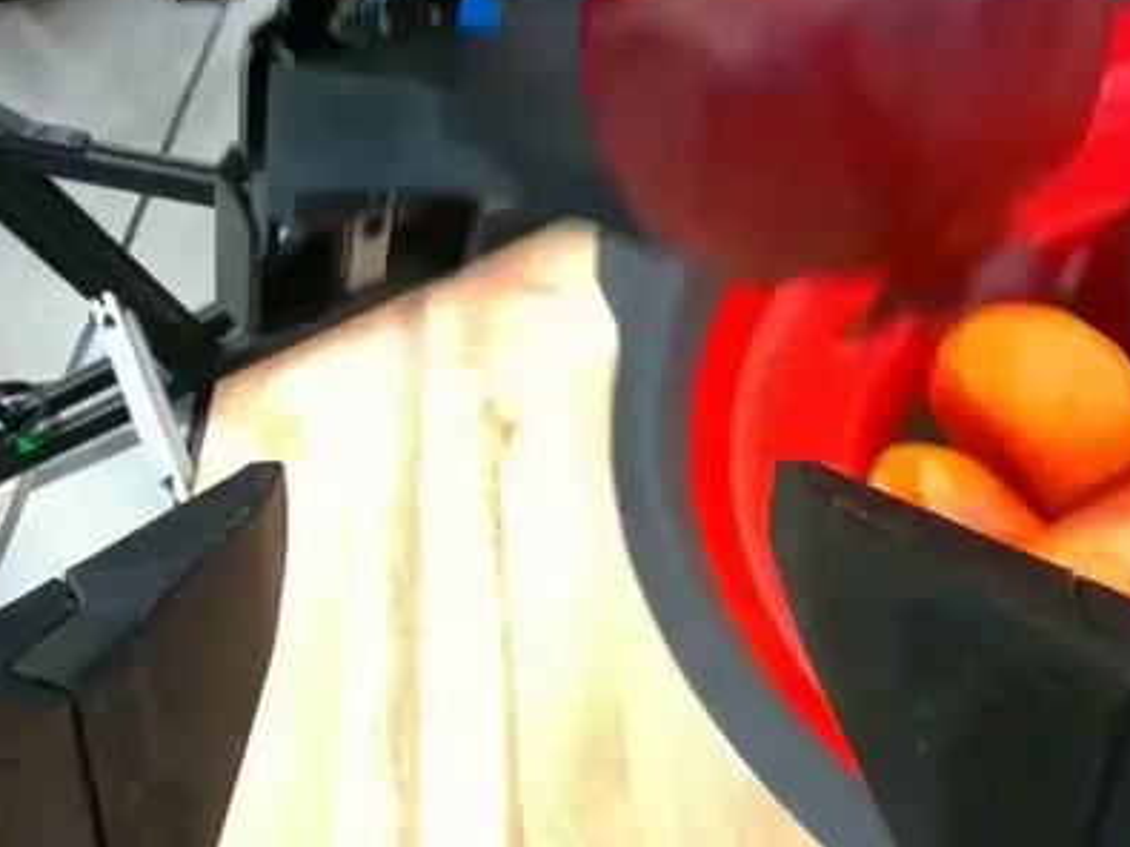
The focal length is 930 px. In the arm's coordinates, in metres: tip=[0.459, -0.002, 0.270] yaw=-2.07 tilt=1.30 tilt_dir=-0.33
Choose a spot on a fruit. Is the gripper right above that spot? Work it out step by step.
Fruit: pixel (1045, 404)
Where the gripper would land: (680, 686)
Offset right in the image ≈ 0.070 m
Offset up in the image ≈ 0.053 m
Image right, in the arm's axes = (cos(yaw), sin(yaw)) = (cos(-2.07), sin(-2.07)) = (-0.479, -0.878)
Image up, in the arm's axes = (-sin(yaw), cos(yaw)) = (0.878, -0.479)
Move = offset right × image right + offset up × image up = 0.070 × (-0.479, -0.878) + 0.053 × (0.878, -0.479) = (0.013, -0.087) m
Goal = tip + move = (0.459, -0.002) + (0.013, -0.087) = (0.472, -0.089) m
Distance to move = √(0.013² + (-0.087)²) = 0.088 m
Lined up (within 0.02 m)? 0.088 ≥ 0.02, so no
